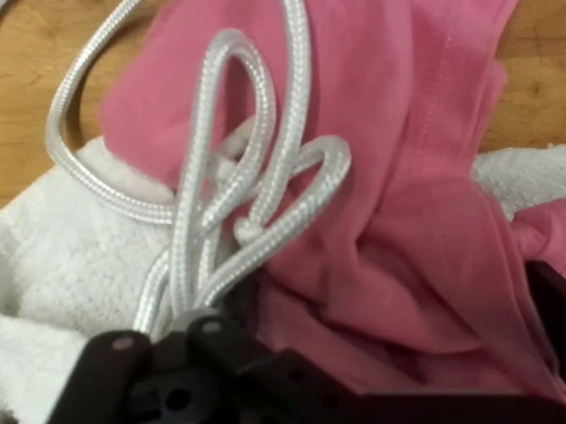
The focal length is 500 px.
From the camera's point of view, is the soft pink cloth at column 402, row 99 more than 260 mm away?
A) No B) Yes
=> A)
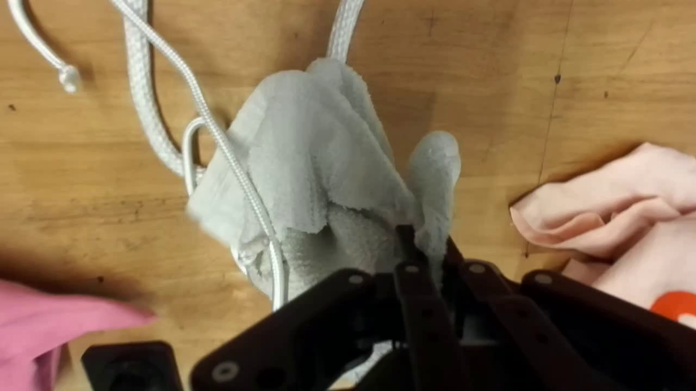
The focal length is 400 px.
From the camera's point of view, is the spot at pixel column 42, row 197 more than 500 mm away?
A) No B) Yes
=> A)
